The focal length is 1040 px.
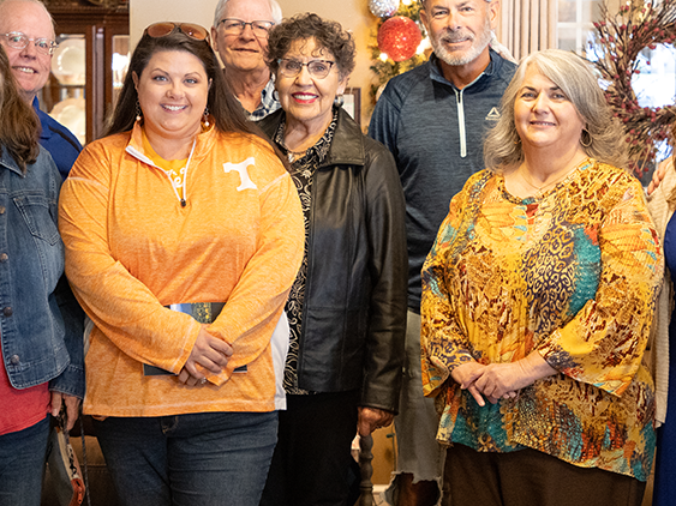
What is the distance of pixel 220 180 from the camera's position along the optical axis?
2.27 meters

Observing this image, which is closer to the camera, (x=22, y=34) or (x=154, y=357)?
(x=154, y=357)

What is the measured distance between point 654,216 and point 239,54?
129cm

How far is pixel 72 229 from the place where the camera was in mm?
2264

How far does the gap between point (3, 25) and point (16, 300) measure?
103 centimetres

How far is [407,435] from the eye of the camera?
283 cm

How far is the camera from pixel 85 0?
7.67m

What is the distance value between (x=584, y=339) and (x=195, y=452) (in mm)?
850

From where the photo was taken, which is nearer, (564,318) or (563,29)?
(564,318)

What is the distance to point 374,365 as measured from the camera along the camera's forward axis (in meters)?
2.48

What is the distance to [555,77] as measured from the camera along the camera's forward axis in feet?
7.47

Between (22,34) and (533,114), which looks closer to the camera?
(533,114)

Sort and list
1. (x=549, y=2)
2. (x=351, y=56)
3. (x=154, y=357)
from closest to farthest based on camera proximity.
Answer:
(x=154, y=357) → (x=351, y=56) → (x=549, y=2)

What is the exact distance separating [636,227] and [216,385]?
95cm

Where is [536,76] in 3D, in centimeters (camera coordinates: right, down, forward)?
(44, -40, 231)

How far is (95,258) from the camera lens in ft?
7.24

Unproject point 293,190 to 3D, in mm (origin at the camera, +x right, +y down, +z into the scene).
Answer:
(-100, -142, 2334)

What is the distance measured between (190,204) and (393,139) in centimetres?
85

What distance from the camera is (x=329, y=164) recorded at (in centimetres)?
249

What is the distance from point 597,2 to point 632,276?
4.06 m

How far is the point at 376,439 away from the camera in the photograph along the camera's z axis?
407 cm

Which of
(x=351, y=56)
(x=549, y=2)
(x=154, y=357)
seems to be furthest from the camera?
(x=549, y=2)

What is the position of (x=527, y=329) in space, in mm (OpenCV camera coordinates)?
(411, 164, 2257)
